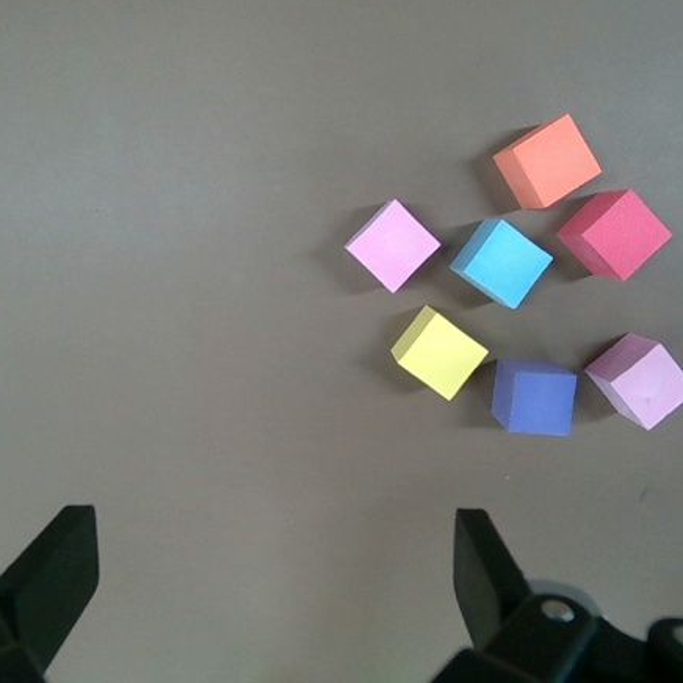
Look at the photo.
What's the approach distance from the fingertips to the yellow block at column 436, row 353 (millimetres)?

407 millimetres

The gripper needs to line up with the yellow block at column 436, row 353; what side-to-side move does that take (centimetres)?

right: 12 centimetres

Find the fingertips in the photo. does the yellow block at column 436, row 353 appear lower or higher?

higher

